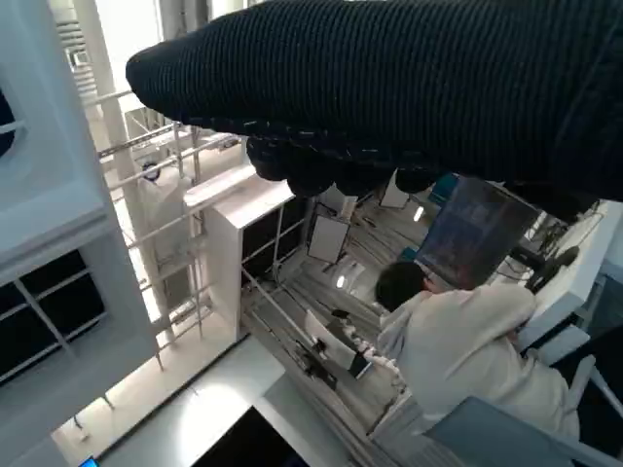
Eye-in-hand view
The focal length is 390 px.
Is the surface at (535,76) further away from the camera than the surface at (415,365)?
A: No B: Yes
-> A
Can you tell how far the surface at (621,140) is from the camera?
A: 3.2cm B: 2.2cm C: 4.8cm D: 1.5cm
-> C
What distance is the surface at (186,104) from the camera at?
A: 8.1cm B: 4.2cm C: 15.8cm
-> A
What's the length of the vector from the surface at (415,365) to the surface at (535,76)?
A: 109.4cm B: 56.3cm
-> A
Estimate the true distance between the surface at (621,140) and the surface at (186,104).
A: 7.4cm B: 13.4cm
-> A
